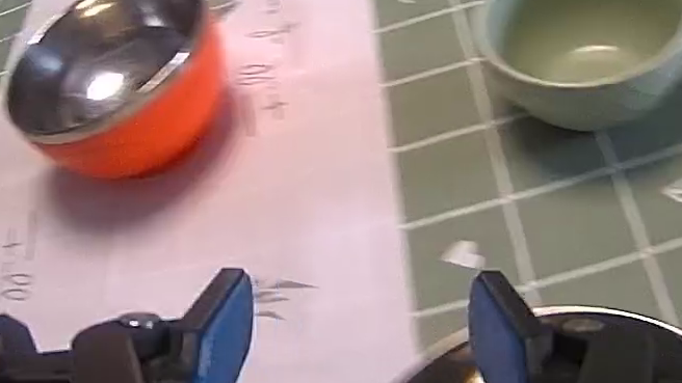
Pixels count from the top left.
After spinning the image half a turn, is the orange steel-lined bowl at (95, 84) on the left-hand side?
No
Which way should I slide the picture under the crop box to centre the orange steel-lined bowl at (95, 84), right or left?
Right
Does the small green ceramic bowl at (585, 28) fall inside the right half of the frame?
Yes
